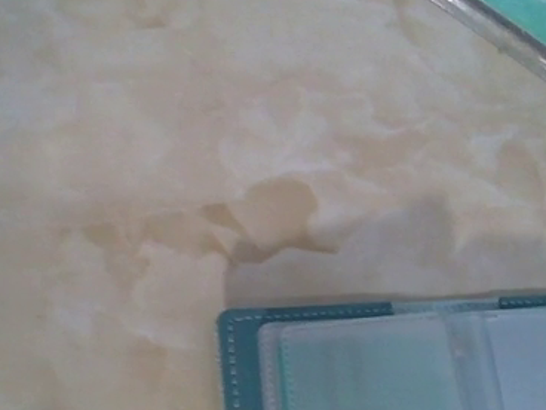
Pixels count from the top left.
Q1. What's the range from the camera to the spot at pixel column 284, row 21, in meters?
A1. 0.216

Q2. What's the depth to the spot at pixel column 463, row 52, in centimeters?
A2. 24.3

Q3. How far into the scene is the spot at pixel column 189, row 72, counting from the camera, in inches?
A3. 7.7

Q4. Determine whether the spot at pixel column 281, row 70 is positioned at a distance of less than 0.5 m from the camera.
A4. yes

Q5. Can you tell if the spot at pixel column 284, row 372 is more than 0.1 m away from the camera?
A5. yes

